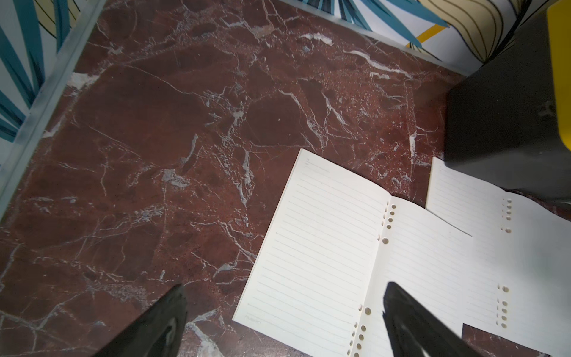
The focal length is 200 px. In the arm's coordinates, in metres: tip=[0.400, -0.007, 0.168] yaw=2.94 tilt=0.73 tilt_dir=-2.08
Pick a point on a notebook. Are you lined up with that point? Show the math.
Notebook: pixel (349, 238)
Where the gripper would land if it went straight down: (252, 250)
Offset right in the image ~ 0.129 m
Offset up in the image ~ 0.011 m
Image right, in the arm's axes = (cos(yaw), sin(yaw)) = (cos(2.94), sin(2.94)) = (-0.980, 0.200)
Image up, in the arm's axes = (-sin(yaw), cos(yaw)) = (-0.200, -0.980)
Move = offset right * image right + offset up * image up = 0.129 * (-0.980, 0.200) + 0.011 * (-0.200, -0.980) = (-0.129, 0.015) m
Goal = tip + move = (0.400, -0.007) + (-0.129, 0.015) = (0.271, 0.008) m
Distance to move = sqrt((-0.129)**2 + 0.015**2) = 0.130 m
Lined up (within 0.02 m)? 0.130 >= 0.02, so no
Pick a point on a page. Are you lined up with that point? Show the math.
Page: pixel (302, 298)
Where the gripper would land if it went straight down: (252, 250)
Offset right in the image ~ 0.062 m
Offset up in the image ~ -0.054 m
Image right, in the arm's axes = (cos(yaw), sin(yaw)) = (cos(2.94), sin(2.94)) = (-0.980, 0.200)
Image up, in the arm's axes = (-sin(yaw), cos(yaw)) = (-0.200, -0.980)
Move = offset right * image right + offset up * image up = 0.062 * (-0.980, 0.200) + (-0.054) * (-0.200, -0.980) = (-0.050, 0.065) m
Goal = tip + move = (0.400, -0.007) + (-0.050, 0.065) = (0.350, 0.058) m
Distance to move = sqrt((-0.050)**2 + 0.065**2) = 0.082 m
Lined up (within 0.02 m)? 0.082 >= 0.02, so no
